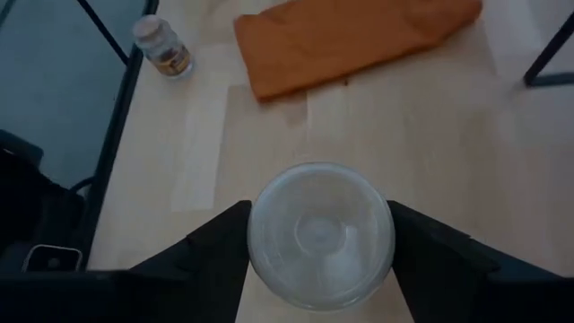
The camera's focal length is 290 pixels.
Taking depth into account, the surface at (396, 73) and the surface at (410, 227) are 234 millimeters apart.
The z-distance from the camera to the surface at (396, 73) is 281 millimeters.
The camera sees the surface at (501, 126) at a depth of 241 millimeters.
